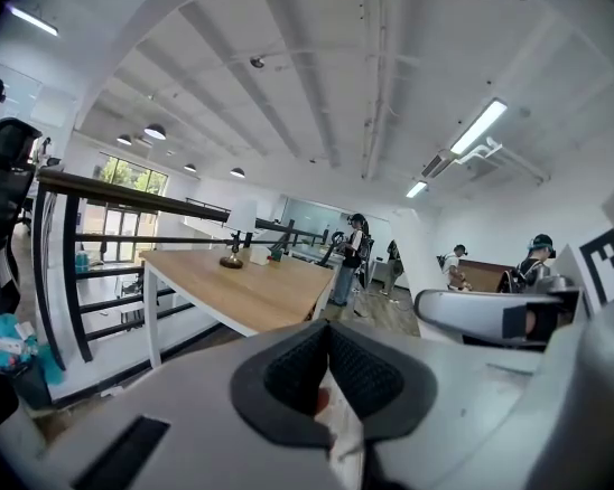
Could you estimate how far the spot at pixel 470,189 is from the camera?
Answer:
That's 298 cm.
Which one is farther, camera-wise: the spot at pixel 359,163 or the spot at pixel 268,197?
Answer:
The spot at pixel 268,197 is further.
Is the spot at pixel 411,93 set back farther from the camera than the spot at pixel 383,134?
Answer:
no
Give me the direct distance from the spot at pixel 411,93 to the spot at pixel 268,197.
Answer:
About 533 cm.
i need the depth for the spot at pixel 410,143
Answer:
It's 293 cm away.
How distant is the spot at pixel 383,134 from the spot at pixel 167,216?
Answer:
Estimated: 707 cm.
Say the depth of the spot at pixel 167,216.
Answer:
514 cm.
